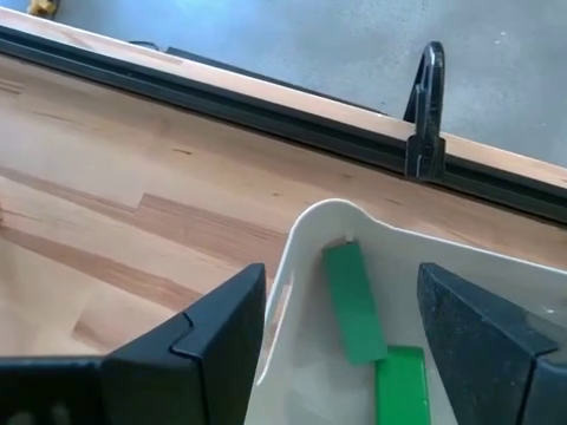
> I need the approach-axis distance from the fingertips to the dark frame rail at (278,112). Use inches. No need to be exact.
Estimated 8 in.
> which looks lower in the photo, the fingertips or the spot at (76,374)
The spot at (76,374) is lower in the photo.
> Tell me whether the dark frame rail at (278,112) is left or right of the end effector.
My answer: left.
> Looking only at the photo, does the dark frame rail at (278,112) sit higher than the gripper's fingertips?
Yes.
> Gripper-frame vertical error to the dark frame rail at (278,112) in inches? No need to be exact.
1 in up relative to the gripper axis.
